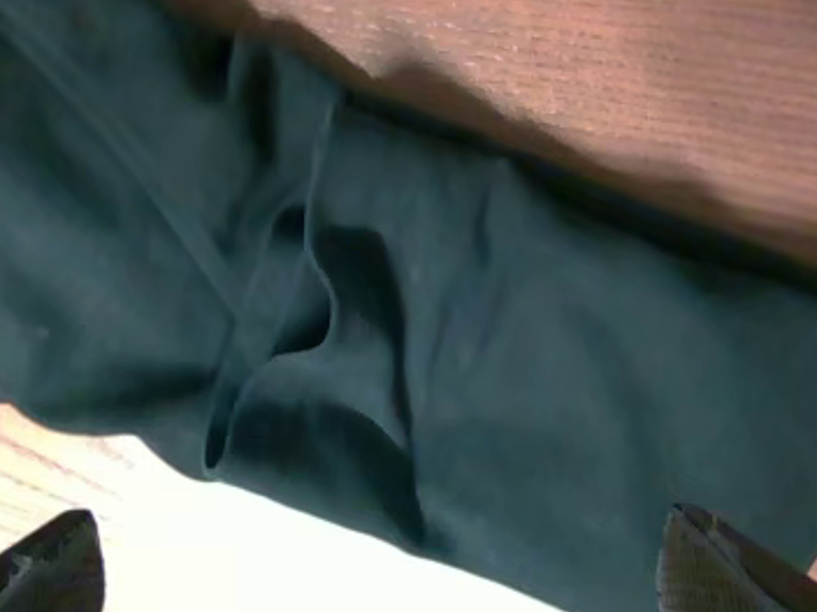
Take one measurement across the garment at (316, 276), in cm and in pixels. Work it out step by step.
Actual span ≈ 14.1 cm
Opposite edges: (237, 483), (383, 102)
Apparent span = √((383 − 237)² + (483 − 102)²) = 408 px
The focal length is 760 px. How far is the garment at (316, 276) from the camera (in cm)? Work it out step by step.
Distance = focal length × actual span ÷ apparent span = 760 × 14.1 ÷ 408 = 26.3 cm
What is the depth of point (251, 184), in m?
0.258
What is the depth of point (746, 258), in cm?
24.3
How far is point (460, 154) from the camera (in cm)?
24.8
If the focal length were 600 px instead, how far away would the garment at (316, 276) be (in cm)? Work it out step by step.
Distance = focal length × actual span ÷ apparent span = 600 × 14.1 ÷ 408 = 20.7 cm
